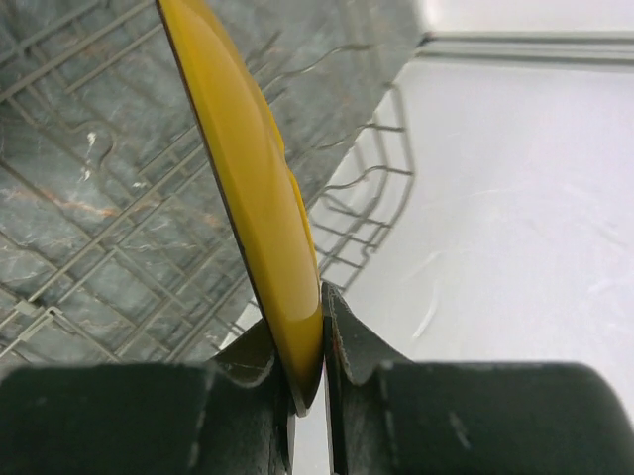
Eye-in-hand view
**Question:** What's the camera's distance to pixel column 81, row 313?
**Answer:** 0.291 meters

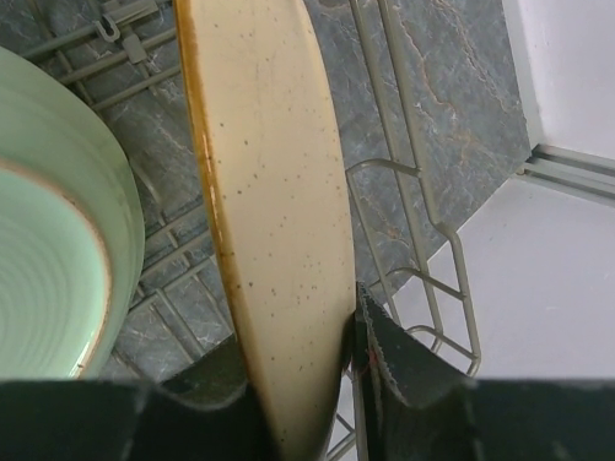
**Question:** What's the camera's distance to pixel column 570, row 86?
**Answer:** 0.399 meters

